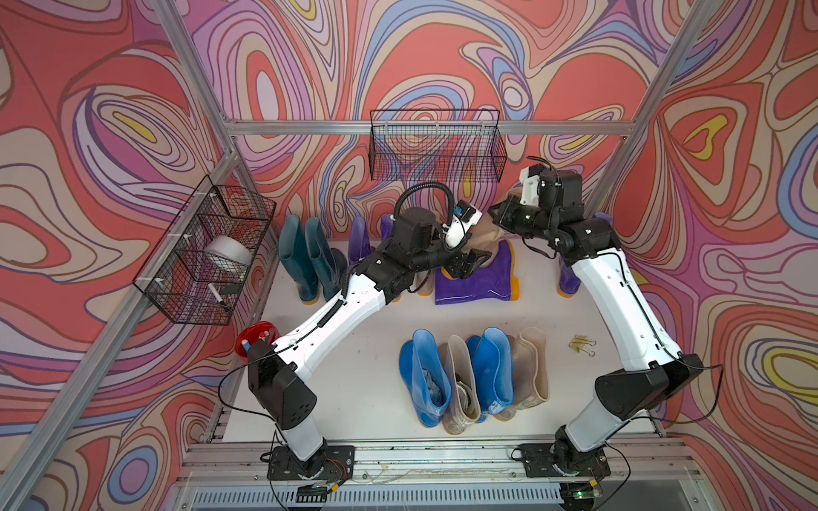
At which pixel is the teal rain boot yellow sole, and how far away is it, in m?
(296, 260), 0.834 m
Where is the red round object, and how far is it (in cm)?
(251, 333), 82.3 cm
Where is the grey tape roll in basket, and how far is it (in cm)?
(223, 251), 74.5 cm
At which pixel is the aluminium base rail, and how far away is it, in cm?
(437, 476), 74.0 cm
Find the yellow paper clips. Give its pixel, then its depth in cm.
(575, 344), 93.5 cm
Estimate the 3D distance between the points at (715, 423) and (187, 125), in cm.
142.3
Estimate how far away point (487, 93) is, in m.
0.87
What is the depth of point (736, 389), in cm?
64.5
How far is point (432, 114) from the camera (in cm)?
91.6
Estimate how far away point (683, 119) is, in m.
0.77
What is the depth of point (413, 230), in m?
0.52
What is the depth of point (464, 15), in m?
0.75
